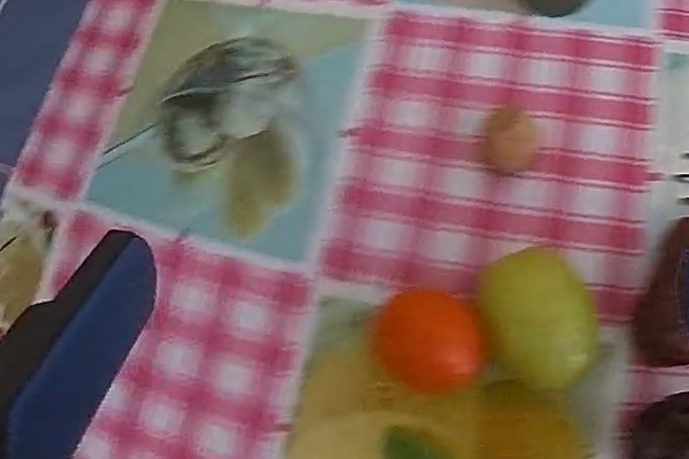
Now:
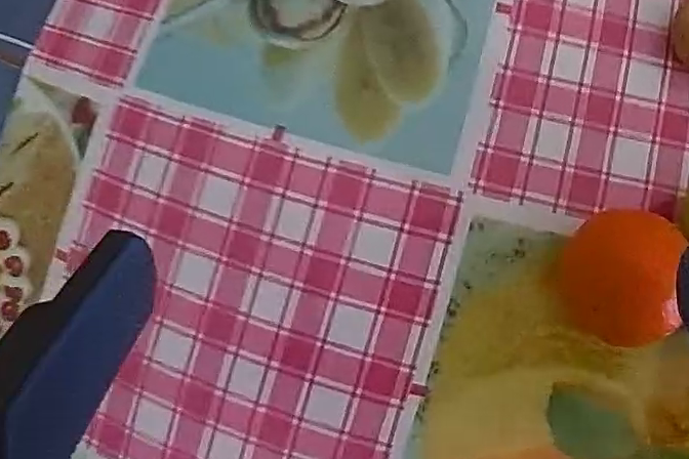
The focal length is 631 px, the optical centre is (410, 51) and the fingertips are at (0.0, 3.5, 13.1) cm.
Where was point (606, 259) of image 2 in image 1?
[408, 329]
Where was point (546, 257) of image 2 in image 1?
[377, 326]
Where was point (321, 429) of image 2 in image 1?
[215, 457]
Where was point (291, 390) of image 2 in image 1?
[194, 426]
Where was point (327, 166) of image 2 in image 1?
[217, 258]
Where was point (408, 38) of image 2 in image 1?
[276, 160]
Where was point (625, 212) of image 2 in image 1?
[425, 292]
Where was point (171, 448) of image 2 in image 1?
out of view
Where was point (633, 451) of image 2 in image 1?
out of view
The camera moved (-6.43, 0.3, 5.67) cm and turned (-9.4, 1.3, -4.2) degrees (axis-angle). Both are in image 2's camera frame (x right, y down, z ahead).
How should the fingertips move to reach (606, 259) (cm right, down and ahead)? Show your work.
In image 1: (408, 329)
Lens distortion: too large to triangulate
Estimated depth: about 14.9 cm
Right of the camera: about 5.0 cm
Down from the camera: about 5.3 cm
From the fingertips = (right, down, depth) - fingertips = (5.0, 5.3, 14.9) - (0.0, 3.5, 13.1) = (5.0, 1.8, 1.8) cm
Would the fingertips close on that exact spot? no
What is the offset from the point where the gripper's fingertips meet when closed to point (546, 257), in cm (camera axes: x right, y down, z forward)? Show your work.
In image 1: (377, 326)
Lens distortion: large, but it mostly cancels out here
With the camera's turn undone = (377, 326) rotated by (9.4, -1.3, 4.2) degrees = (349, 207)
Disparity in x = 349 - 546 = -197 px
Pixels from centre = 349 - 410 = -61 px
Depth = (focal length * move right - pixels from centre * move ahead) / disparity = (631 * (-6.43) - (-61) * 5.67) / (-197) = (-4057.33 - (-345.87)) / (-197) = -3711.46 / (-197) = 18.8 cm
Right of the camera: about 4.3 cm
Down from the camera: about 6.5 cm
From the fingertips = (right, down, depth) - fingertips = (4.3, 6.5, 18.8) - (0.0, 3.5, 13.1) = (4.3, 3.0, 5.7) cm
Would the fingertips close on that exact spot? no
